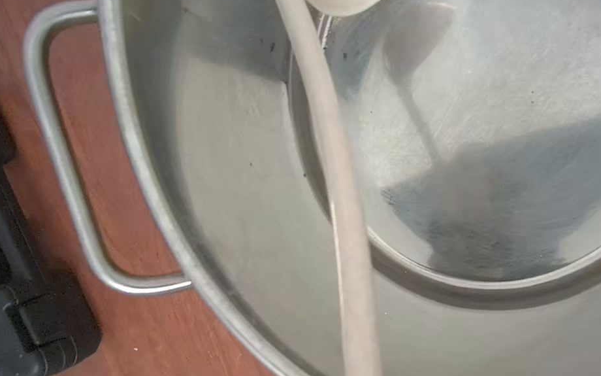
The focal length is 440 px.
Question: What's the camera's distance to the point at (x=587, y=34) in inches?
Answer: ~9.6 in.

Question: What's the camera's distance to the point at (x=385, y=122) in inches?
Answer: ~11.4 in.

Question: What's the camera's distance to the point at (x=186, y=332) in inches?
Answer: ~14.4 in.

Question: What's the camera's distance to the point at (x=492, y=244) in inches?
Answer: ~10.5 in.

Question: What's the camera's distance to the point at (x=144, y=94) in inches?
Answer: ~6.7 in.

